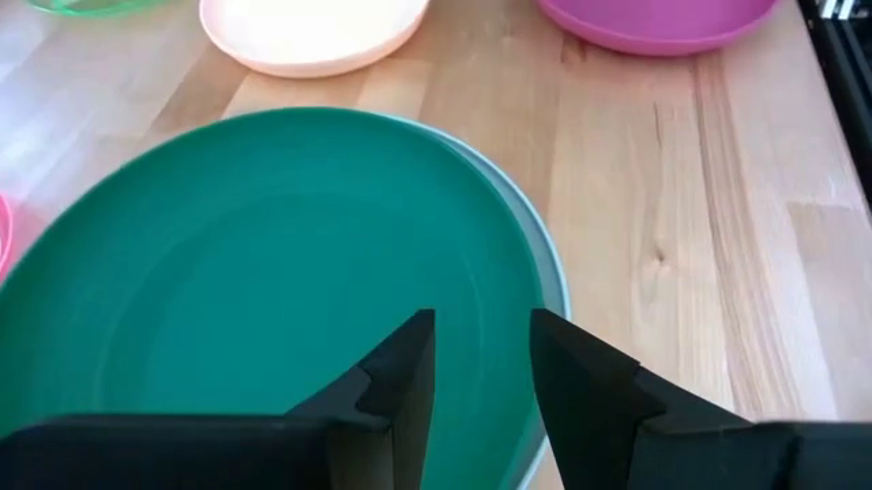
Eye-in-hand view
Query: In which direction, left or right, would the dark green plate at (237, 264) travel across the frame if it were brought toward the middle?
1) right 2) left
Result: 1
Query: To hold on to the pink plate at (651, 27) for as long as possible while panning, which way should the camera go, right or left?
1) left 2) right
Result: 2
